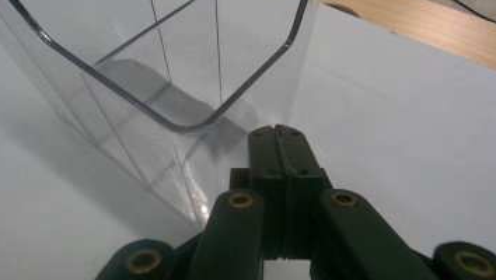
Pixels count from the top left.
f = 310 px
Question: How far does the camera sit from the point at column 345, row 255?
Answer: Roughly 5.8 cm

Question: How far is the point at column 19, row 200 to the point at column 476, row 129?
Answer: Roughly 25.4 cm

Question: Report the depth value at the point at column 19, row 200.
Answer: Roughly 14.8 cm

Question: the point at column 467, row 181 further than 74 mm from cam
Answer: Yes

